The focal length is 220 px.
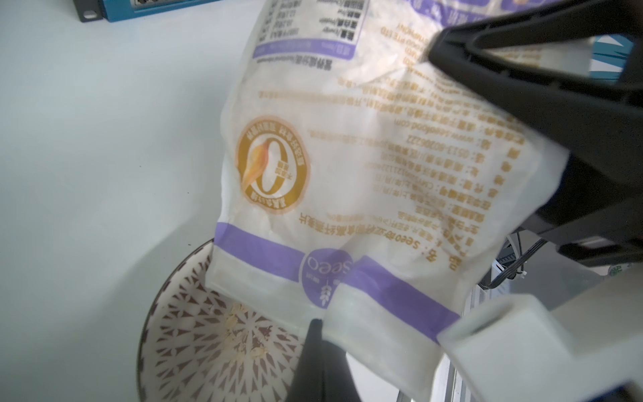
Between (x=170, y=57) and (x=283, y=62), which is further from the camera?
(x=170, y=57)

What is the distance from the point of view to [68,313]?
138mm

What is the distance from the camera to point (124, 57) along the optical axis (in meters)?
0.219

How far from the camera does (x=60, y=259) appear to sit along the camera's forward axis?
0.477 ft

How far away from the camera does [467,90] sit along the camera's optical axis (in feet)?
0.277

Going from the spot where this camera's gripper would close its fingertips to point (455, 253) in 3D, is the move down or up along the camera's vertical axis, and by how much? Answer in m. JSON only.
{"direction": "up", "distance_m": 0.032}

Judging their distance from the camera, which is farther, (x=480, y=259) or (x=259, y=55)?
(x=259, y=55)

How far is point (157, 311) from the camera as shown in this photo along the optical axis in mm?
112

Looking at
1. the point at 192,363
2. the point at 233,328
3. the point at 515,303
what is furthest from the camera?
the point at 233,328

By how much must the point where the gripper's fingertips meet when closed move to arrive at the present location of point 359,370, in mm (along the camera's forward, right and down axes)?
(106, 34, 93)

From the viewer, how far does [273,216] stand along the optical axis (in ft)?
0.370

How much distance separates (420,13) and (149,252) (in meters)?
0.215

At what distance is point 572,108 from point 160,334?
0.599ft

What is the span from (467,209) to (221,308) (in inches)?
6.32

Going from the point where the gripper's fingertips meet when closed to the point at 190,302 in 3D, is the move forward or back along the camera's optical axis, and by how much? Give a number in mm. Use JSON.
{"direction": "forward", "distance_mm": 38}

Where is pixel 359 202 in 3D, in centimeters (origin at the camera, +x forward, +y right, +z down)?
(9.5, 1.7, 0.1)

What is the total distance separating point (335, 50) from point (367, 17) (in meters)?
0.017

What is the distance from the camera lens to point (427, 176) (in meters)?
0.085

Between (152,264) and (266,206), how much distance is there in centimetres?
11.7

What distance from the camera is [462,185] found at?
8.1cm

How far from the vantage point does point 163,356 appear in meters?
0.113

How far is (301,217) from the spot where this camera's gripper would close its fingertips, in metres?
0.045

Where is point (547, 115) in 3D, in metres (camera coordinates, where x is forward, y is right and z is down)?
(0.069, 0.069, -0.024)

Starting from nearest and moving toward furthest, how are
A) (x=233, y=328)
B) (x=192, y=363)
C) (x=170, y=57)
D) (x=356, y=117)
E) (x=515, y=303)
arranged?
(x=515, y=303), (x=356, y=117), (x=192, y=363), (x=233, y=328), (x=170, y=57)

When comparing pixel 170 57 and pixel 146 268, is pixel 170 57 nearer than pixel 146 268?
No

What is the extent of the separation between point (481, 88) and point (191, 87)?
263 millimetres

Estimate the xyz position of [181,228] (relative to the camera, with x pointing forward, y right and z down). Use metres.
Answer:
(0.183, -0.113, 0.022)
